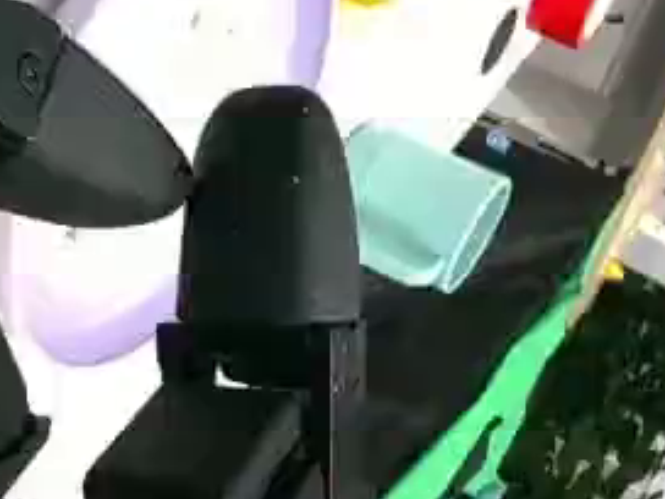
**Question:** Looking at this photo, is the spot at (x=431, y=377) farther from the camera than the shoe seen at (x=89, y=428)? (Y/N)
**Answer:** can't see any shoe

**Question:** Tell me how far into the scene the plate seen at (x=187, y=20) sits, measured from the camera. Report lengths in centimetres. Just the number.
**Answer:** 36.6

**Question:** For this image, determine the depth of the spot at (x=614, y=475). Report lengths in centimetres. Just the number.
**Answer:** 412.7

